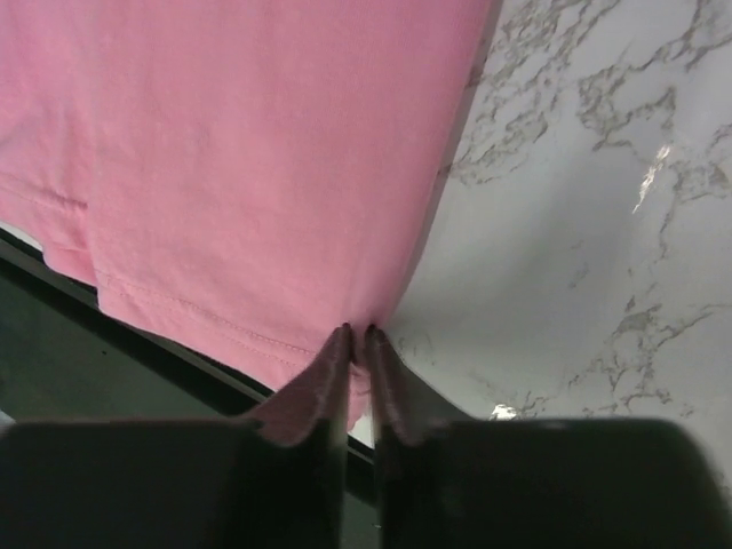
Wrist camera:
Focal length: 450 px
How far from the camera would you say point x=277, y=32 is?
12.7cm

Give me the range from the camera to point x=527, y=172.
11.4cm

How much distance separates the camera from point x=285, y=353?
16.7cm

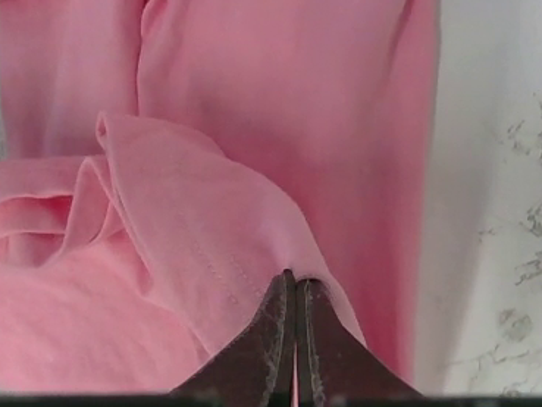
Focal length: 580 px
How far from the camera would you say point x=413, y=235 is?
22.2cm

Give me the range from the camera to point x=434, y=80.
21.1cm

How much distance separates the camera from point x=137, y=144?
20.3cm

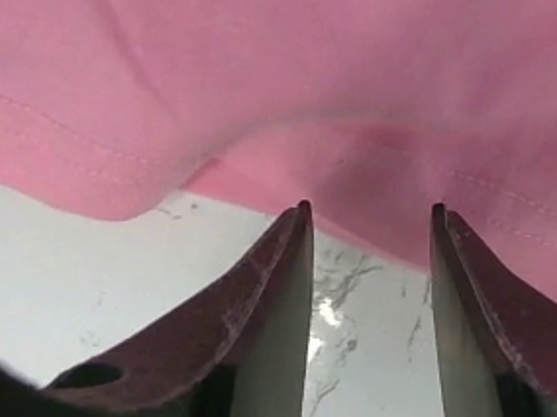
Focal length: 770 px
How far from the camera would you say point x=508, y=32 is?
14.6cm

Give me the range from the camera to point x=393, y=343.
17.6cm

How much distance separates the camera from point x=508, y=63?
14.8cm

